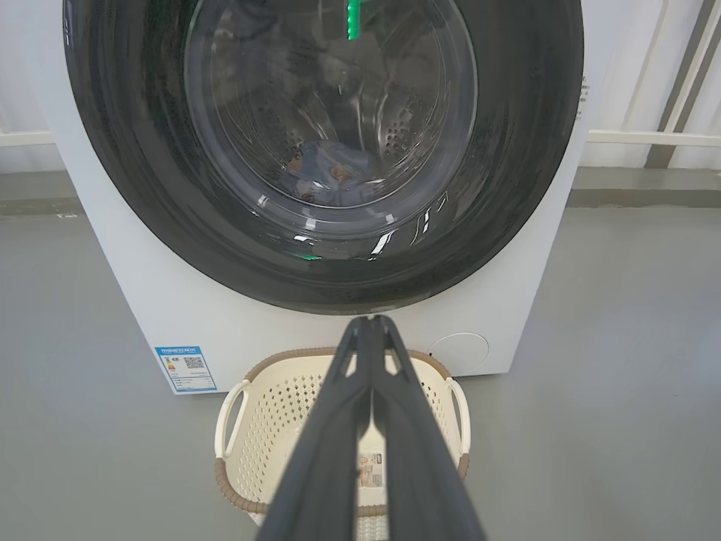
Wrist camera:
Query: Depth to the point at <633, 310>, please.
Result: 742 millimeters or so.
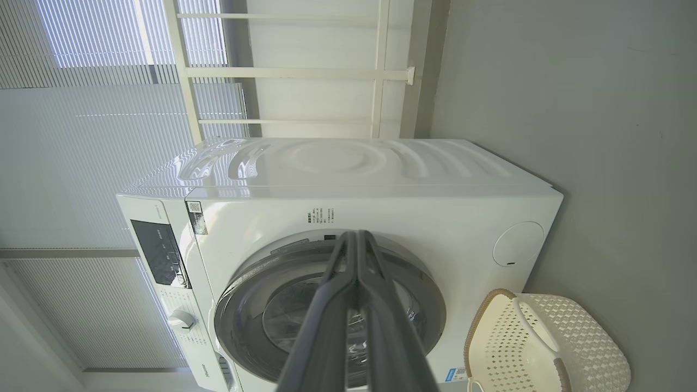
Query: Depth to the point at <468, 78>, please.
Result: 760 millimeters or so.
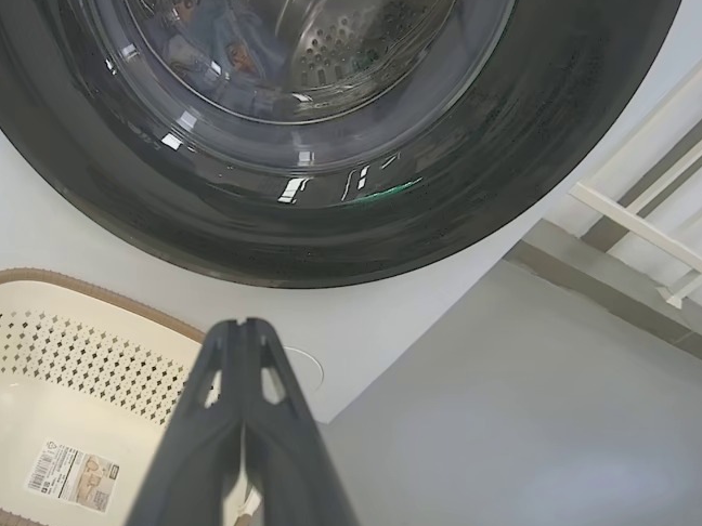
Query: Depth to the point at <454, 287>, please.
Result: 512 millimeters or so.
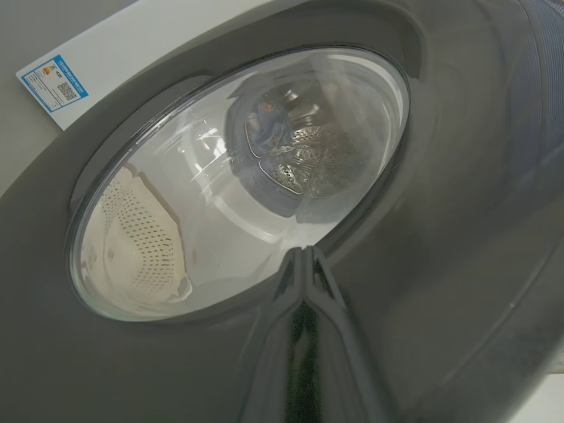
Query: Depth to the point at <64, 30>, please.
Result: 408 millimeters or so.
